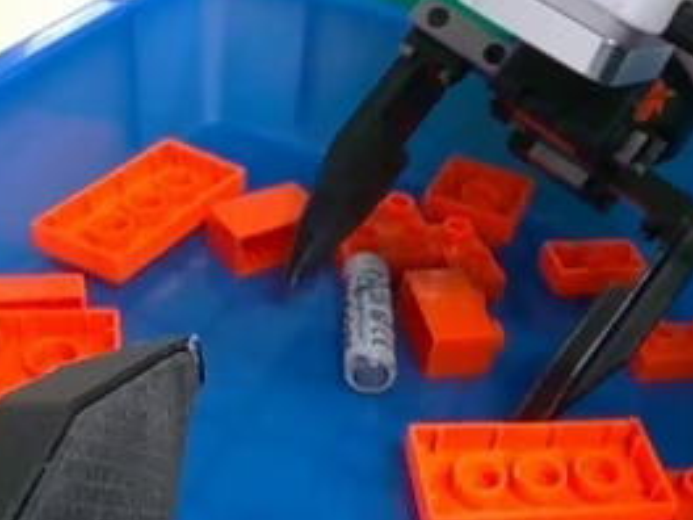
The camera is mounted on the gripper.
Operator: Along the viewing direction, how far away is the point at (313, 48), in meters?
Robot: From where the picture was taken, the point at (313, 48) is about 0.347 meters away.
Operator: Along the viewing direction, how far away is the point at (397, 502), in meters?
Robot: From where the picture was taken, the point at (397, 502) is about 0.241 meters away.
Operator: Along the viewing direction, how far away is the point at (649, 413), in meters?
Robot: From where the picture was taken, the point at (649, 413) is about 0.271 meters away.
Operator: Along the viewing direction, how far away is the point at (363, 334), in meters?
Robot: From where the picture was taken, the point at (363, 334) is about 0.267 meters away.
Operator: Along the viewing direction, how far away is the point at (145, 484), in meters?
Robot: From where the picture was taken, the point at (145, 484) is about 0.088 meters away.
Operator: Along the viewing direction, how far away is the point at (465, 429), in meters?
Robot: From where the picture was taken, the point at (465, 429) is about 0.246 meters away.
